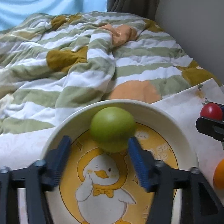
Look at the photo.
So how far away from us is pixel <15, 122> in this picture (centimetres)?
That's 32.6 centimetres.
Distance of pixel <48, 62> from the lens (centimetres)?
It's 42.5 centimetres away.
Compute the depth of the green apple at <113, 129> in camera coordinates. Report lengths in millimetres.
About 130 millimetres.
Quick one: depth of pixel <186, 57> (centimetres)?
Close to 58.3 centimetres.
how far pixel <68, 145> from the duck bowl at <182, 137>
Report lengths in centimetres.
Just about 14.4 centimetres.
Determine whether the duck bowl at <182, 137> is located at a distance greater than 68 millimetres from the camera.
Yep.
